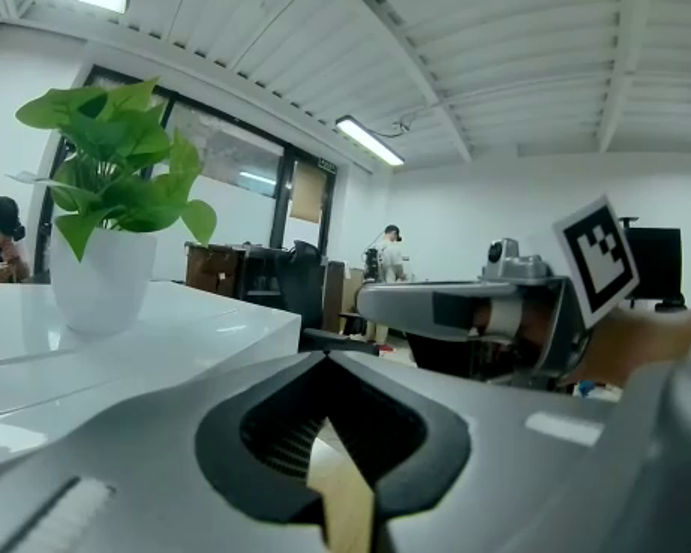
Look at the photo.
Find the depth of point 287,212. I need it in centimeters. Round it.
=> approx. 286 cm
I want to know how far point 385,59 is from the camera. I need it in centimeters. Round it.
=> approx. 142 cm
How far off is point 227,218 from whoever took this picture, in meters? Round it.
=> approx. 2.32 m
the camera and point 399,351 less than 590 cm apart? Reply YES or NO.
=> YES
